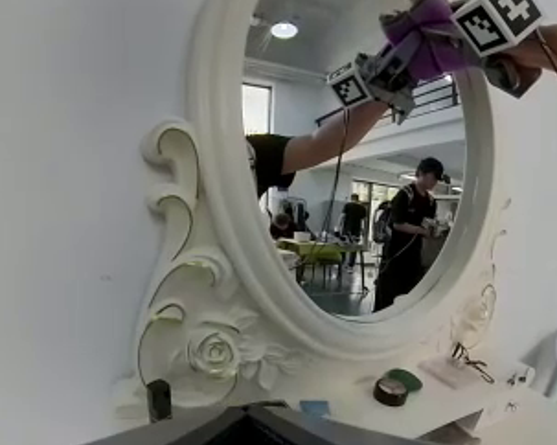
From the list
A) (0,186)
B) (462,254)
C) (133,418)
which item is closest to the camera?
(0,186)

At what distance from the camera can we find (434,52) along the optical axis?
404 millimetres

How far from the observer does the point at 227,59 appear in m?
0.259

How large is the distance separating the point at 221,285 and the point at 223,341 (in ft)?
0.193

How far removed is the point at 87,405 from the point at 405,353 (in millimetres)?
476

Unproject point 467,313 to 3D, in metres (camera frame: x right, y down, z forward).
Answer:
(0.359, 0.155, 0.456)

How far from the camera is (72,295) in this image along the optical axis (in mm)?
233

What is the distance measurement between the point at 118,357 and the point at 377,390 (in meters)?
0.347

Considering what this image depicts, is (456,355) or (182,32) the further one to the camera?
(456,355)

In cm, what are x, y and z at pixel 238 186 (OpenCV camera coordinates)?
(-3.9, -3.5, 26.9)

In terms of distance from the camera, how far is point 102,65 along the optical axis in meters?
0.229

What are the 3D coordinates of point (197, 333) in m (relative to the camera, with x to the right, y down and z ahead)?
(-0.084, 0.115, 0.263)

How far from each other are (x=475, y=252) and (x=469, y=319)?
0.129 m

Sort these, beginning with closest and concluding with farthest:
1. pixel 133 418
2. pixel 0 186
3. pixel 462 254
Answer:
1. pixel 0 186
2. pixel 133 418
3. pixel 462 254

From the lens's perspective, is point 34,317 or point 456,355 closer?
point 34,317

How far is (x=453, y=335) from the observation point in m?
0.455

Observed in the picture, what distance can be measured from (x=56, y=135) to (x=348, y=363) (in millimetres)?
446

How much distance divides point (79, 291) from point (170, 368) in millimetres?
127

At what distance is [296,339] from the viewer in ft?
1.008

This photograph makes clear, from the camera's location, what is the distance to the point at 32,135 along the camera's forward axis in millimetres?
209

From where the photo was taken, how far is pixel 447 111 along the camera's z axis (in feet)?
13.326

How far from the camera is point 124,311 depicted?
0.252 m
